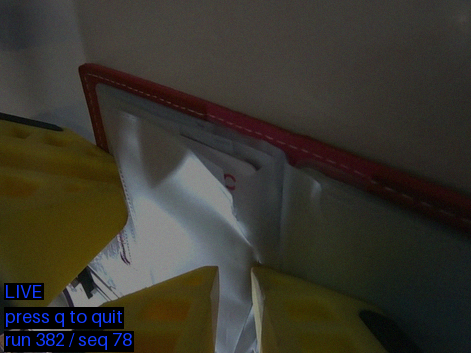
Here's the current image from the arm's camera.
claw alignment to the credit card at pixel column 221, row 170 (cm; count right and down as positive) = (-0.5, -3.9)
